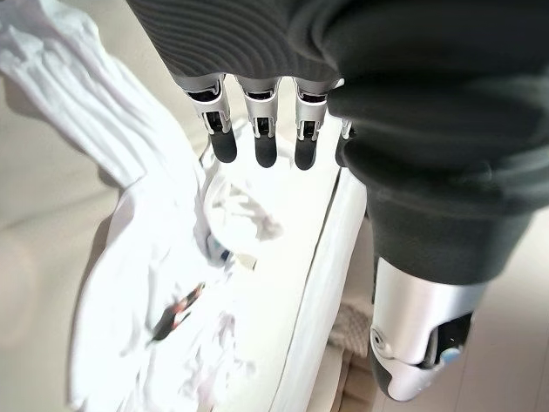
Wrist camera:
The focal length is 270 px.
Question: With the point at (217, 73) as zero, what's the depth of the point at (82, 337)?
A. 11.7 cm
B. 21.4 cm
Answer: B.

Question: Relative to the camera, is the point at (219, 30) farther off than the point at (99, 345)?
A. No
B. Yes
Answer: A.

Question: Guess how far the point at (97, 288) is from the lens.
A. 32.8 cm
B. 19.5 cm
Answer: A.

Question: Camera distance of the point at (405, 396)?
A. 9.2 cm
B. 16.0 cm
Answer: A.

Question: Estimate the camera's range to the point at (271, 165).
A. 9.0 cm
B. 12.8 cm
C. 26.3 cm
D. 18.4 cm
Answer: D.

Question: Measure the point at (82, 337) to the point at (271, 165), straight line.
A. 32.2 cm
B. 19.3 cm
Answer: A.

